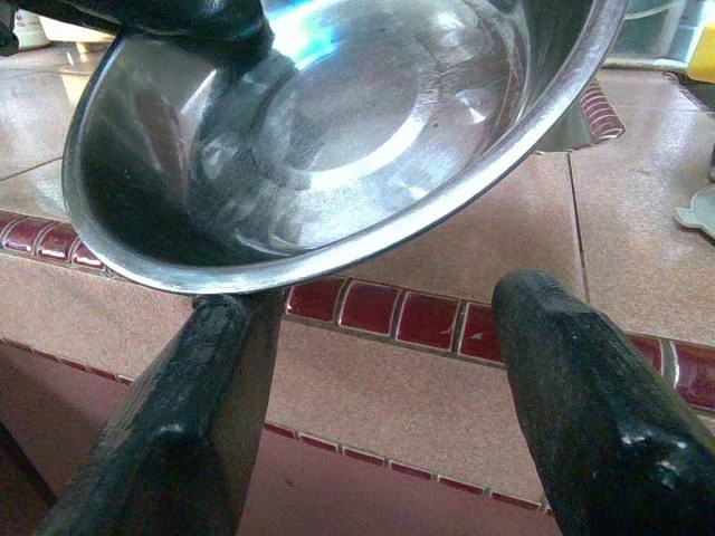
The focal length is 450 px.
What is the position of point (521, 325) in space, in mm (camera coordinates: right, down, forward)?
(32, 12, 86)

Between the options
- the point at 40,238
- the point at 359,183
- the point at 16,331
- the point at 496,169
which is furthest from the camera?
the point at 16,331

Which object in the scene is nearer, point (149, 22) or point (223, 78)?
point (149, 22)

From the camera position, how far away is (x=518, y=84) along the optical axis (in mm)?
116

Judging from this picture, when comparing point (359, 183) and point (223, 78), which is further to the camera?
point (223, 78)

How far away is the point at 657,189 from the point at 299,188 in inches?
6.68

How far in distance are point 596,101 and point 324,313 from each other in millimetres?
318

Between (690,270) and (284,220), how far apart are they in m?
0.138

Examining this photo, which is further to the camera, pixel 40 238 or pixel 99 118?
pixel 40 238

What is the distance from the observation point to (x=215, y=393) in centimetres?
5.9

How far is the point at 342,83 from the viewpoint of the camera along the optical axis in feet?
0.503

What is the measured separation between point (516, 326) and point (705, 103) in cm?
35.2

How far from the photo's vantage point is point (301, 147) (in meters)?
0.146

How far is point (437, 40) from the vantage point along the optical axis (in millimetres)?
143

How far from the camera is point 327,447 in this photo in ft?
0.669

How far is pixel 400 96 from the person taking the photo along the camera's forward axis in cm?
14.1

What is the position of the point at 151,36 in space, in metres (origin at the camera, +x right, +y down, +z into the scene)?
(-0.069, -0.076, 0.151)

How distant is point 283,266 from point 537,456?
0.055m

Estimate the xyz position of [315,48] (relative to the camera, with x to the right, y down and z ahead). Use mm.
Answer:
(-15, -77, 163)

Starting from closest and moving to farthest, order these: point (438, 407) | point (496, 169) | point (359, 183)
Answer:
point (496, 169)
point (359, 183)
point (438, 407)

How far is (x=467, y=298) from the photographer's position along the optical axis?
14.7cm

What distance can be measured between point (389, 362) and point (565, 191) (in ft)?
0.404

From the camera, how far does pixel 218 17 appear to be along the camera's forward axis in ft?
0.481
